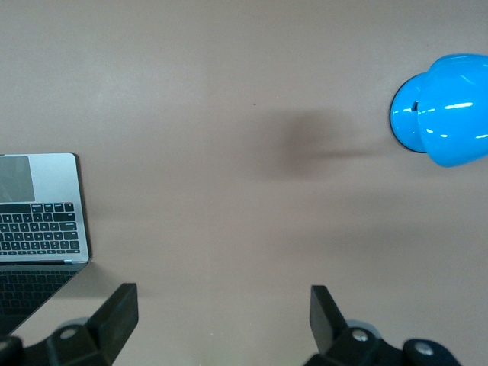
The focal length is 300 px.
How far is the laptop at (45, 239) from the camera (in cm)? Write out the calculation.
True span ≈ 25.4 cm
Opposite edges: (45, 154), (45, 301)
Apparent span = 301 - 154 = 147 px
Distance = focal length · true span / apparent span = 300 · 25.4 / 147 = 51.8 cm
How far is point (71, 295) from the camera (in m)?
0.591
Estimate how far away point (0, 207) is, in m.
0.548
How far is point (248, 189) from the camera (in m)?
0.548
